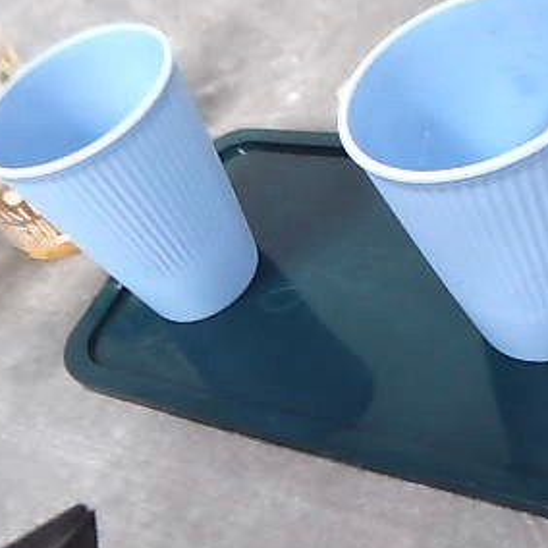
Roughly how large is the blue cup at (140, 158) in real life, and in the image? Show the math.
Physical span ≈ 12.3 cm
Endpoints: (29, 62), (255, 257)
Span in the image = √((255 - 29)² + (257 - 62)²) = 298 px
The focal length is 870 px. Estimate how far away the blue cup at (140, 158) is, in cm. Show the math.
Depth = focal length · physical span / span in the image = 870 · 12.3 / 298 = 35.9 cm
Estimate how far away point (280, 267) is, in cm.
40.0
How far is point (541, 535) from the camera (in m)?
0.28
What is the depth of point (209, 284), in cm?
38.0
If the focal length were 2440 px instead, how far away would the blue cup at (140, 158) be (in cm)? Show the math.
Depth = focal length · physical span / span in the image = 2440 · 12.3 / 298 = 100.7 cm
